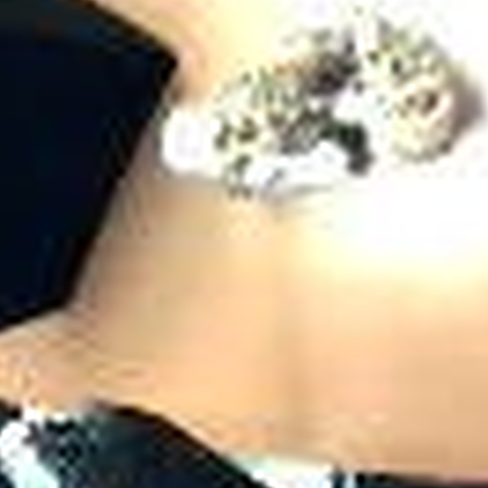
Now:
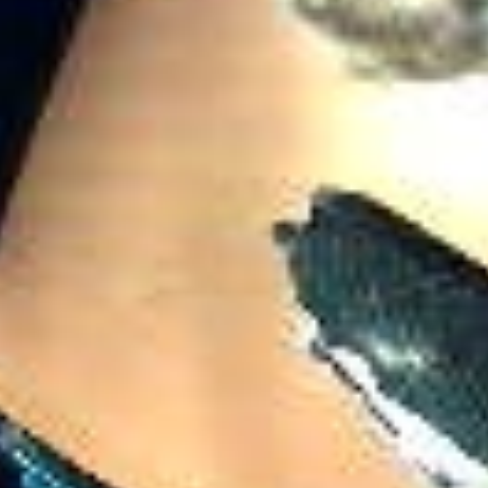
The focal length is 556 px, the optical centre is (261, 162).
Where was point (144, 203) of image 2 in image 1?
[157, 257]
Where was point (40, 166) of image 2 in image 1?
[99, 250]
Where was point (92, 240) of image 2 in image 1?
[131, 281]
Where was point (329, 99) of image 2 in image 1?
[229, 202]
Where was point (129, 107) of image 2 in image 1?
[147, 215]
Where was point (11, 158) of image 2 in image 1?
[84, 247]
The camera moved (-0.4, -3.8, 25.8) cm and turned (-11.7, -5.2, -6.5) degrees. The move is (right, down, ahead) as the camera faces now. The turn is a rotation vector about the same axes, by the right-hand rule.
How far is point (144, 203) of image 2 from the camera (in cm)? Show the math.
Same point in image 1: (157, 257)
Lens distortion: small
Corrected for the turn = (157, 257) rotated by (11.7, 5.2, 6.5) degrees = (206, 133)
Shift in y = 133 - 203 = -70 px
Pixels from centre = 133 - 162 = -29 px
Depth = (focal length × move down - pixels from centre × move ahead) / shift = (556 × (-3.8) - (-29) × 25.8) / (-70) = (-2112.8 - (-748.2)) / (-70) = -1364.6 / (-70) = 19.5 cm
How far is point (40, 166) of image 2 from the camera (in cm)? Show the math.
Same point in image 1: (99, 250)
Lens distortion: too large to triangulate
Estimated depth ≈ 23.4 cm
